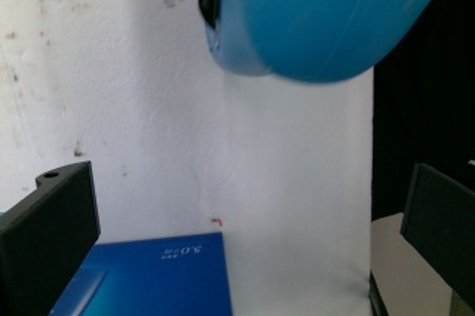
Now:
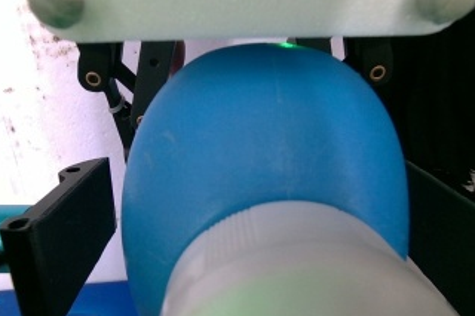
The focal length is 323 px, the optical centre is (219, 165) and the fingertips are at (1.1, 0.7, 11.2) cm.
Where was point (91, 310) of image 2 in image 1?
[101, 266]
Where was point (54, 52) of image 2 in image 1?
out of view
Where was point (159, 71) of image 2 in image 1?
out of view
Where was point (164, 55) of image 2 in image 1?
out of view
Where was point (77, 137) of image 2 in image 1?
[83, 86]
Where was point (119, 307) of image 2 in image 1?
[132, 263]
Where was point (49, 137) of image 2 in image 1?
[54, 86]
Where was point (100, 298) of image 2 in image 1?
[111, 256]
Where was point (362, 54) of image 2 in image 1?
out of view
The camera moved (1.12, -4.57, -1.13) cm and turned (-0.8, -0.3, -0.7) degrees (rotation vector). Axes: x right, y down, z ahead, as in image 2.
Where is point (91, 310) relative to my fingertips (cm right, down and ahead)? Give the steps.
Match in image 1: (101, 266)
Lens distortion: small
Corrected for the turn = (101, 266) rotated by (0.8, 0.3, 0.7) degrees = (102, 259)
Shift in y = 259 - 310 = -51 px
Pixels from centre = 259 - 165 = 94 px
Depth = (focal length · move down - pixels from centre · move ahead) / shift = (323 · (-4.57) - 94 · (-1.13)) / (-51) = (-1476.11 - (-106.22)) / (-51) = -1369.89 / (-51) = 26.9 cm
Right of the camera ≈ -10.8 cm
Down from the camera ≈ 12.3 cm
Offset = (right, down, depth) - fingertips = (-10.8, 12.3, 26.9) - (1.1, 0.7, 11.2) = (-11.9, 11.6, 15.7) cm
Is that point where the fingertips would close? no
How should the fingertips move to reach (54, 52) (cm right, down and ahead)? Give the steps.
Match in image 1: out of view, so can't triangulate
Depth ≈ 25.3 cm
Right of the camera ≈ -13.1 cm
Down from the camera ≈ -8.9 cm
Offset = (right, down, depth) - fingertips = (-13.1, -8.9, 25.3) - (1.1, 0.7, 11.2) = (-14.2, -9.6, 14.1) cm
Is that point where the fingertips would close? no
